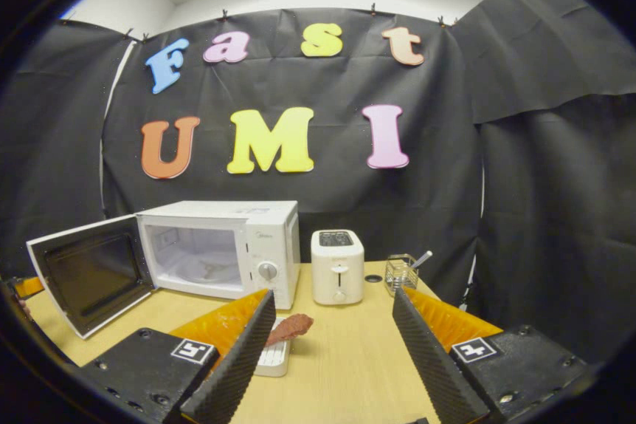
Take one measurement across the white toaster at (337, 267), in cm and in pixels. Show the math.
Real size ≈ 12.0 cm
Opposite edges: (311, 267), (363, 267)
Size in the image = 363 - 311 = 52 px
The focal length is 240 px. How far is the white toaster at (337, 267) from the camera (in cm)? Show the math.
Distance = focal length * real size / size in the image = 240 * 12.0 / 52 = 55.4 cm
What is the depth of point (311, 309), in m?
0.511
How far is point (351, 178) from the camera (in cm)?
92.6
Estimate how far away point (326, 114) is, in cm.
93.1
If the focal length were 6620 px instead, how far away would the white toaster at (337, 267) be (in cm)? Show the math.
Distance = focal length * real size / size in the image = 6620 * 12.0 / 52 = 1527.7 cm
